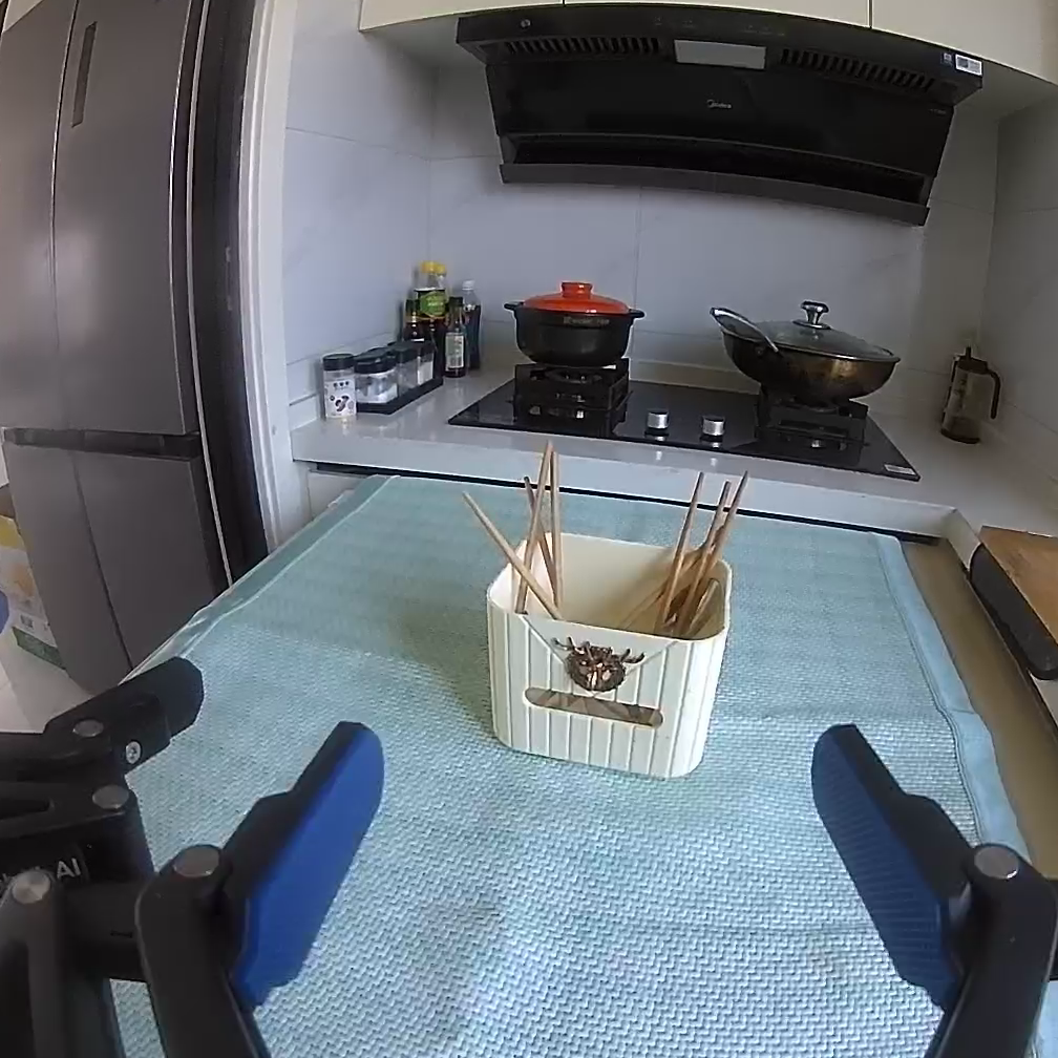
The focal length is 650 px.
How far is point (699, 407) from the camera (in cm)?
119.2
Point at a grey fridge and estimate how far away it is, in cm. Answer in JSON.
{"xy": [100, 559], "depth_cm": 114.1}
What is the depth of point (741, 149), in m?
1.052
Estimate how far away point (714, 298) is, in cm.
130.7
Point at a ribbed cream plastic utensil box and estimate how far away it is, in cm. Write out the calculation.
Location: (648, 725)
Endpoints: (488, 631), (719, 672)
Apparent size = √((719 - 488)² + (672 - 631)²) = 235 px
True size ≈ 15.6 cm
Distance from the camera = focal length × true size / apparent size = 650 × 15.6 / 235 = 43.1 cm
